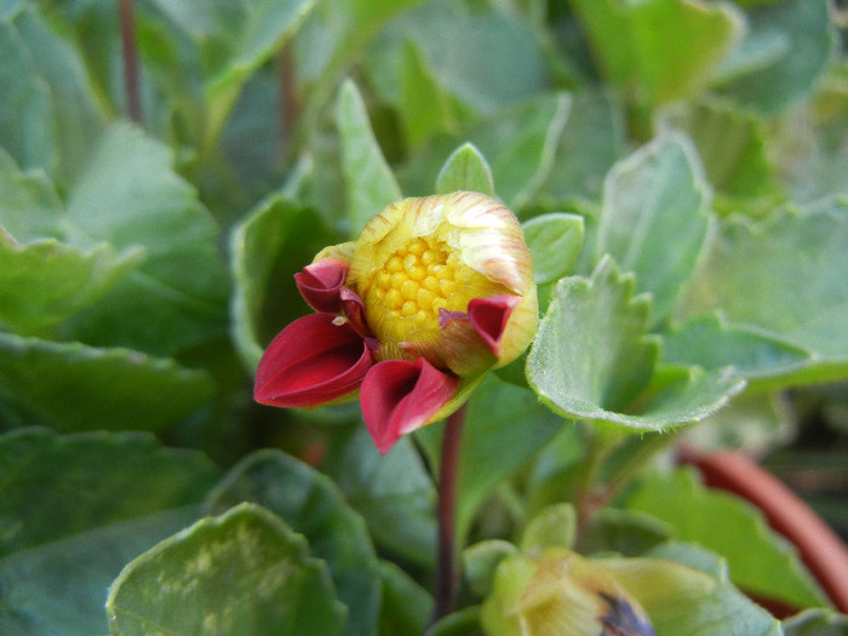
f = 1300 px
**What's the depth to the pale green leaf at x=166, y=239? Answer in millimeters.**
178 millimeters.

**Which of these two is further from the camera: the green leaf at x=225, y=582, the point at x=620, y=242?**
The point at x=620, y=242.

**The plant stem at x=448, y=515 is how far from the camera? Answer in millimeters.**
155 millimeters.

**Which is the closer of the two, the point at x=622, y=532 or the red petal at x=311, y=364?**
The red petal at x=311, y=364.

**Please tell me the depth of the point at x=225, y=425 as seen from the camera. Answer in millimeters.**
205 millimeters.

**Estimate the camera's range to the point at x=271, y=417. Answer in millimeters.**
209 millimeters.

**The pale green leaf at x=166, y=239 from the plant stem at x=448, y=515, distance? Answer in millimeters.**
56 millimeters.

